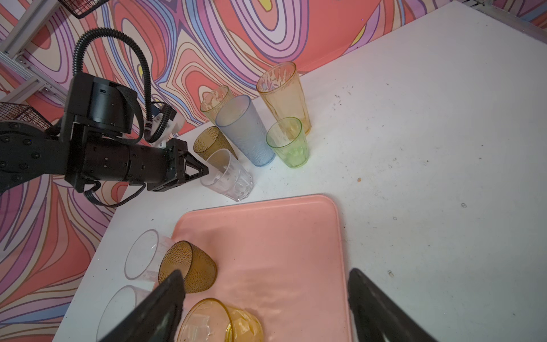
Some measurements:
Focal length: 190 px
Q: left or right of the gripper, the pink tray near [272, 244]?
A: Going by the photo, right.
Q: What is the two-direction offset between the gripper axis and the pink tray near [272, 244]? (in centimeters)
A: The sideways and vertical offset from the gripper's axis to the pink tray near [272, 244] is 2.1 centimetres to the right and 17.3 centimetres down.
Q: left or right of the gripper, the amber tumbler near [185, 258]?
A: Going by the photo, left.
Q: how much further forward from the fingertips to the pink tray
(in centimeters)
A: Roughly 18.5 centimetres ahead of the tips.
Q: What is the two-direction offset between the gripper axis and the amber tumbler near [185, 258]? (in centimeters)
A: Move the gripper 12.2 centimetres to the left and 17.2 centimetres down.
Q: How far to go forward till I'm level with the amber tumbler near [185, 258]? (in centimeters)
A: Estimated 15.8 centimetres.
